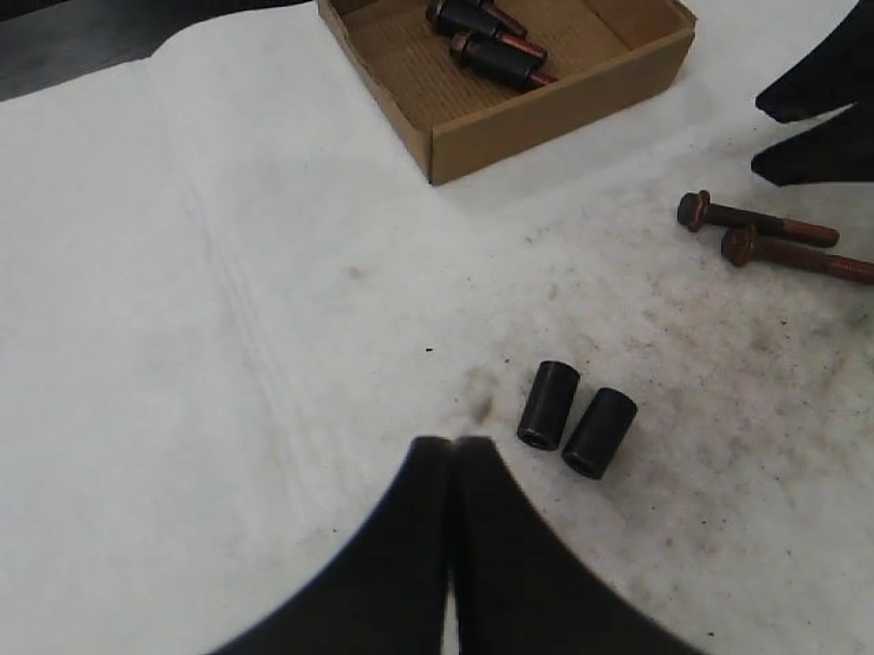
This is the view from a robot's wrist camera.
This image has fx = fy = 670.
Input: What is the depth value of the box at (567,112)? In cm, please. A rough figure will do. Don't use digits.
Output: thirty-five centimetres
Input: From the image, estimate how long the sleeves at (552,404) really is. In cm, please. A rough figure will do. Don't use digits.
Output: four centimetres
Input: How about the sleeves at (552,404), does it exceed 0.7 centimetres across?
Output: yep
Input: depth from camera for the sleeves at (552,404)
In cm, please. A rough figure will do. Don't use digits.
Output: twenty-seven centimetres
